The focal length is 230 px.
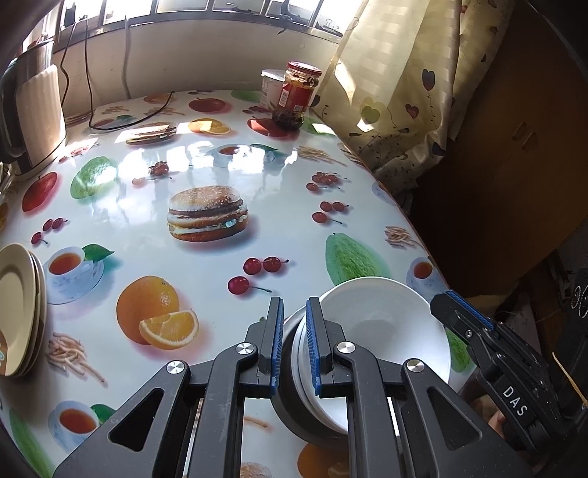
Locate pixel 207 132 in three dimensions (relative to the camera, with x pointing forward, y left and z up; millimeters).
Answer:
(330, 144, 194)

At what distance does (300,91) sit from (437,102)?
0.37 metres

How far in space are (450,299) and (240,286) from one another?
0.18 meters

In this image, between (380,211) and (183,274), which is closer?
(183,274)

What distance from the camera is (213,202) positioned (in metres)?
0.25

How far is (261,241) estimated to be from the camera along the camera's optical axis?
9.54 inches

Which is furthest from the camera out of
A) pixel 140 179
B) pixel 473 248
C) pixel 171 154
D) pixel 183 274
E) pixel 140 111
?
pixel 473 248

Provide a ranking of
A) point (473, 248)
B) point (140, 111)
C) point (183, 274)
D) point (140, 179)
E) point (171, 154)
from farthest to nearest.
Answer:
point (473, 248)
point (140, 111)
point (171, 154)
point (140, 179)
point (183, 274)

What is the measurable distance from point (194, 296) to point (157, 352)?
6.2cm

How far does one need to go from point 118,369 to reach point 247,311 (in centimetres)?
13.6

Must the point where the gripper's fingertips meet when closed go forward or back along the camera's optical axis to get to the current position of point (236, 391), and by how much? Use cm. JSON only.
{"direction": "back", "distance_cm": 7.4}

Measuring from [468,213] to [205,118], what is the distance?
0.98 metres

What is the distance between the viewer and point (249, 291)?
20.8cm

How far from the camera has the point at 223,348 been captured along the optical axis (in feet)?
0.56

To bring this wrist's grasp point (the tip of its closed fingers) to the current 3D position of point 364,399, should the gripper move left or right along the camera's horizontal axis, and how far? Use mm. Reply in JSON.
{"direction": "right", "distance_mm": 21}

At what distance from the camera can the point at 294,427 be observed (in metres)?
0.11

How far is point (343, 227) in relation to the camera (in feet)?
0.96

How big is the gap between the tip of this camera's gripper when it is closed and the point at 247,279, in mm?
94

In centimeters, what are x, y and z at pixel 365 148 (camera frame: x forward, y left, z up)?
(54.4, -19.7, 26.5)

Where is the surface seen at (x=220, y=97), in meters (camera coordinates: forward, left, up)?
(0.428, 0.169, 0.351)

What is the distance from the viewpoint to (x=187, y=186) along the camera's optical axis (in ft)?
0.83

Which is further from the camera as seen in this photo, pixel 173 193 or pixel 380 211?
pixel 380 211

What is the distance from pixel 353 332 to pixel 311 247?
5.18 inches

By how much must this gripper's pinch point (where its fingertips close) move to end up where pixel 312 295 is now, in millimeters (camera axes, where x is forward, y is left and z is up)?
(94, -20, -14)

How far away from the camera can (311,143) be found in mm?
397

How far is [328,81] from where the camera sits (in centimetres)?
47.6

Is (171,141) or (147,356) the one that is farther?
(171,141)
